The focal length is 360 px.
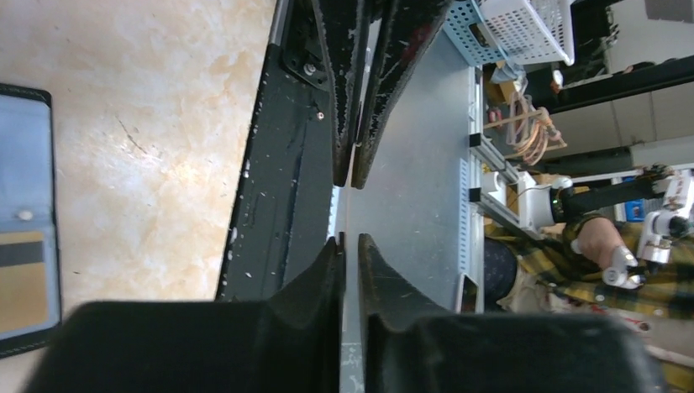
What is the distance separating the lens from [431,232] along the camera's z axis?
608 mm

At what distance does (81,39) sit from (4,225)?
0.444 ft

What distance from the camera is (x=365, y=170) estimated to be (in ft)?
0.419

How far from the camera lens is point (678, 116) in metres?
3.973

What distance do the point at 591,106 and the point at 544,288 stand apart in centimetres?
410.0

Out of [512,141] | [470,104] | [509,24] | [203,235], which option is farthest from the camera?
[512,141]

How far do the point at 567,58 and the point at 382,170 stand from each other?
0.509 meters

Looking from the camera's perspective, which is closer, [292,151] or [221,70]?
[221,70]

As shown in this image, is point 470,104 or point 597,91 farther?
point 597,91

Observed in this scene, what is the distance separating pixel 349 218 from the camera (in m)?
0.449

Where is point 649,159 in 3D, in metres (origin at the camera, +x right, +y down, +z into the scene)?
(3.707, -0.458, 4.354)

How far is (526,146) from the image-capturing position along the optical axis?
269.5 cm

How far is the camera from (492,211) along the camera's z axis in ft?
2.586

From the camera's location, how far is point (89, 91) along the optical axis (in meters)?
0.253

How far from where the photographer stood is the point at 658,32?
363.0 cm

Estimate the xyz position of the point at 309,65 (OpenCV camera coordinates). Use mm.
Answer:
(-42, -149, 410)

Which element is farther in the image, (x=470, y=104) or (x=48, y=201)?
(x=470, y=104)

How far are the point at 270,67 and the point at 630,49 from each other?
484.8 centimetres

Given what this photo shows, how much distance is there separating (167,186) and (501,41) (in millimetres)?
710

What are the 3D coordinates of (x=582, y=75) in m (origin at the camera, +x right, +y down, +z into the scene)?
(2.748, -1.406, 4.161)

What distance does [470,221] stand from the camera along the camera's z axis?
73.1 centimetres

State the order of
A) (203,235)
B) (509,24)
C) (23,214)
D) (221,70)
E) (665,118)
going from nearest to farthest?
(23,214) → (203,235) → (221,70) → (509,24) → (665,118)

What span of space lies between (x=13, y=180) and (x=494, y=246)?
92.9cm
